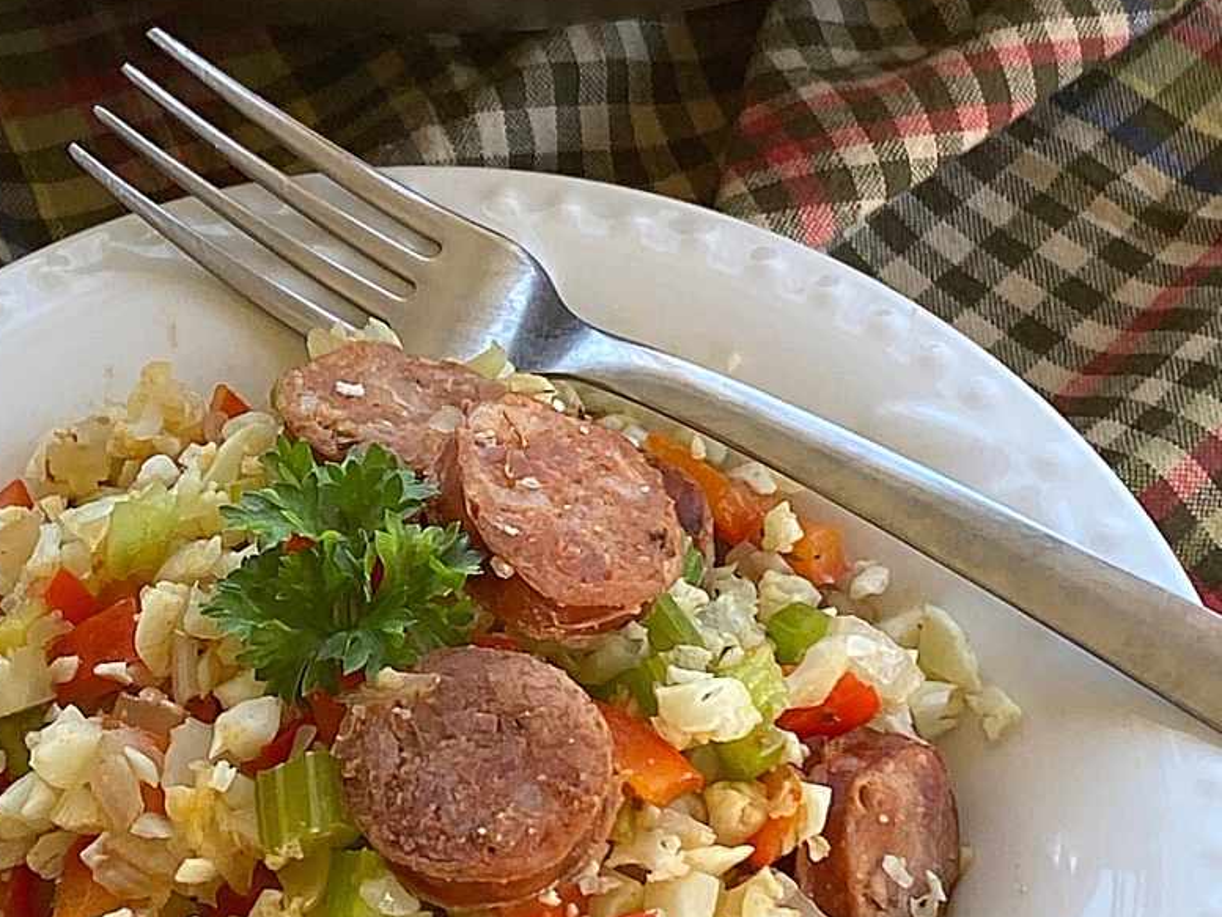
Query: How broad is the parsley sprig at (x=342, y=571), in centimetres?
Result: That'd be about 3.5 cm.
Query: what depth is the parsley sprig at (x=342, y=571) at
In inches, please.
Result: Close to 19.3 in.
